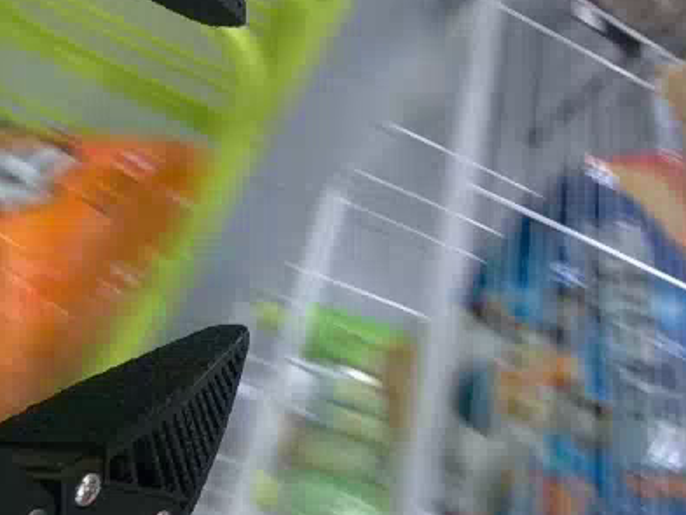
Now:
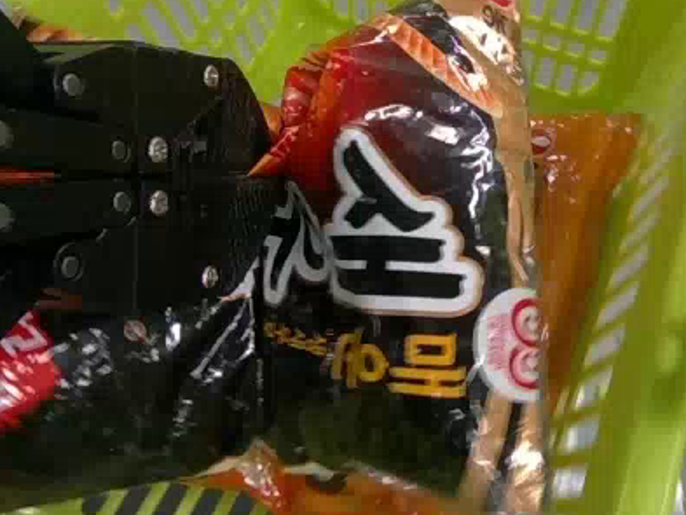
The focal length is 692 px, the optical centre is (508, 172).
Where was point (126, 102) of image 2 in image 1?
out of view
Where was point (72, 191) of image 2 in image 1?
on the gripper
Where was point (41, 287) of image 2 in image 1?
on the gripper
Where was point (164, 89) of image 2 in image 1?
out of view
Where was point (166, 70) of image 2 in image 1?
out of view
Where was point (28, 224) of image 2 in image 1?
on the gripper
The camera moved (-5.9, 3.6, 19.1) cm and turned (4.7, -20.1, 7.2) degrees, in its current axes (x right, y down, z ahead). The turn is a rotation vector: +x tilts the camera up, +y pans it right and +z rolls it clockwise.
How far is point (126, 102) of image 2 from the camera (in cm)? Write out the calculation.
In image 1: out of view, so can't triangulate
Depth ≈ 12.3 cm
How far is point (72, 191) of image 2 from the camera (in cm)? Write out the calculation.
In image 1: it moves with the camera, so can't triangulate
Depth ≈ 11.0 cm
